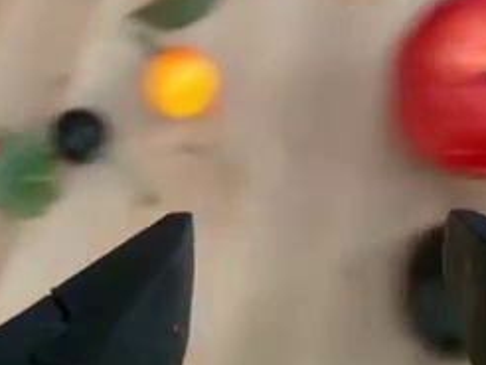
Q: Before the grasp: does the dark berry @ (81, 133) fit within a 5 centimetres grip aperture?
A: yes
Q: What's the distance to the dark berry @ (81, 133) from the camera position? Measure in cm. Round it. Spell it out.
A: twenty-seven centimetres
